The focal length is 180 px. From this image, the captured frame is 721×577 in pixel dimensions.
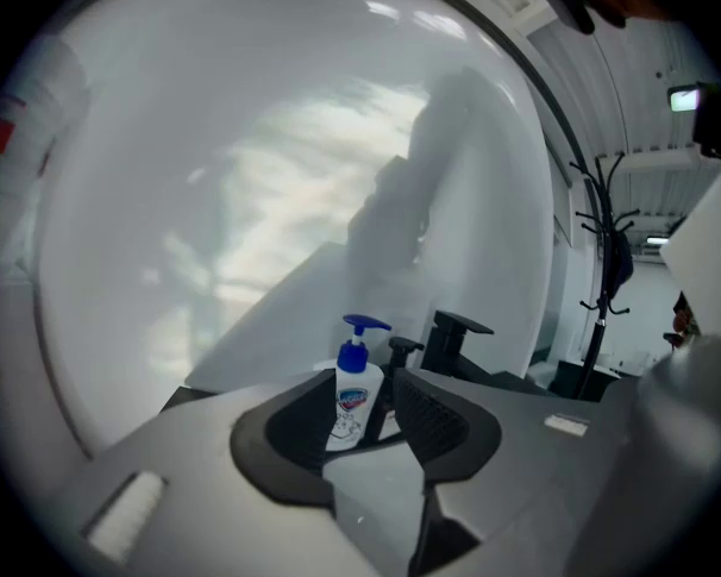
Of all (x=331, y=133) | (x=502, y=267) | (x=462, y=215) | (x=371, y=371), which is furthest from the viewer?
(x=502, y=267)

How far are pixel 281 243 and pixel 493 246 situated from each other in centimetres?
45.3

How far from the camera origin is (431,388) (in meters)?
0.070

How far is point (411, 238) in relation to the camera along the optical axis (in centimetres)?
28.5

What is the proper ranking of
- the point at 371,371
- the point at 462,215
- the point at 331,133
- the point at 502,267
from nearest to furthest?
the point at 371,371, the point at 331,133, the point at 462,215, the point at 502,267

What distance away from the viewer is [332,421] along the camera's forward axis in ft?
0.311

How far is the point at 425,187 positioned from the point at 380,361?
0.318 meters

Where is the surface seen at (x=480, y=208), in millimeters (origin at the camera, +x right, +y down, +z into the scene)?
(270, -181, 339)

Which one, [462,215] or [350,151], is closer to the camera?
[350,151]

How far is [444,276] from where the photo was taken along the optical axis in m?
0.321

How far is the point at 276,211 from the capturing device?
212mm

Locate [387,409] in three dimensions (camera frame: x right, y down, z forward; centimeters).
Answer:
(3.1, 14.5, 18.9)

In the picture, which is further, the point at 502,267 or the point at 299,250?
the point at 502,267

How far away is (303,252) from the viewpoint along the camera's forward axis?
232 mm

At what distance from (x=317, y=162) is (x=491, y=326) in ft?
1.742

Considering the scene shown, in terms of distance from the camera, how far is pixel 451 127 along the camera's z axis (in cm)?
28.9

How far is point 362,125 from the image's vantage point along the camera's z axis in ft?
0.752

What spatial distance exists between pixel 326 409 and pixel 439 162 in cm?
40.9

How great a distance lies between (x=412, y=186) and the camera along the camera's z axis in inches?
10.77

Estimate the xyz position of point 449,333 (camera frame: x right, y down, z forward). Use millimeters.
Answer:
(131, 68, 245)

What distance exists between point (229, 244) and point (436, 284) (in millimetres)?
334

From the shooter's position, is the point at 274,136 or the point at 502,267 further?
the point at 502,267

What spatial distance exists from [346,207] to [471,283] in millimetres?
305
